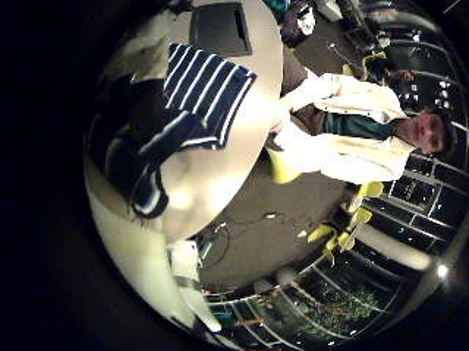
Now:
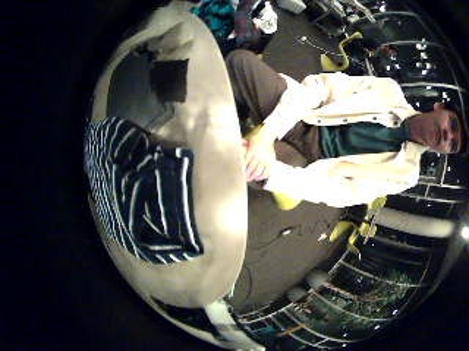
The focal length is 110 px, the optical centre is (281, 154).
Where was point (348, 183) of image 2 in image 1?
[340, 158]
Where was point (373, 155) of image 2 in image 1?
[363, 140]
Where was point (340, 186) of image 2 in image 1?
[334, 158]
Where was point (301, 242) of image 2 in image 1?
[281, 231]
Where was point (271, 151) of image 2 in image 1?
[287, 114]
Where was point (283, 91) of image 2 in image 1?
[304, 79]
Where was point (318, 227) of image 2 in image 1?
[301, 222]
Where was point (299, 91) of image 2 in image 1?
[317, 81]
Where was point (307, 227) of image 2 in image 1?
[291, 218]
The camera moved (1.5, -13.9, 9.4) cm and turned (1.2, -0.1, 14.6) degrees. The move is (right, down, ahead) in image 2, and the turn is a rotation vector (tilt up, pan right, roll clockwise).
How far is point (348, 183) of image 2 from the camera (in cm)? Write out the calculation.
In image 1: (340, 158)
Lens distortion: too large to triangulate
Depth by eye: about 31.8 cm
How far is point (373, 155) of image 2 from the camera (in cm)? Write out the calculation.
In image 1: (363, 140)
Lens distortion: too large to triangulate
Depth by eye: about 29.8 cm
